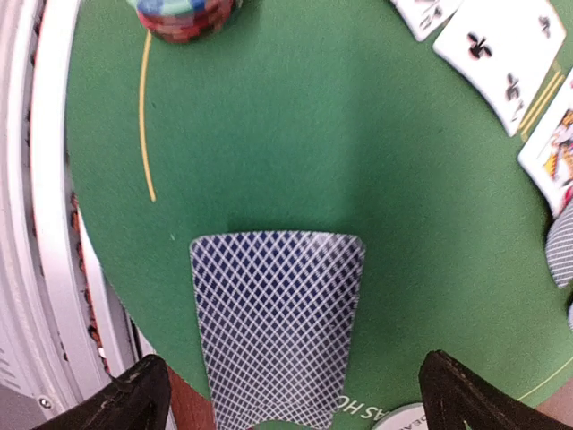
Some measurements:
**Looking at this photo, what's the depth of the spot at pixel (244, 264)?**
Roughly 11.1 centimeters.

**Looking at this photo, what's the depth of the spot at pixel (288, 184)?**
Roughly 11.7 centimeters.

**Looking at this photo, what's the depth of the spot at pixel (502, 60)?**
Roughly 10.8 centimeters.

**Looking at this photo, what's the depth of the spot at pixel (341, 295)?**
Roughly 12.1 centimeters.

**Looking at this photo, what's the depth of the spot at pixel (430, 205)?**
Roughly 12.4 centimeters.

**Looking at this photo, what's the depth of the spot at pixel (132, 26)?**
Roughly 9.7 centimeters.

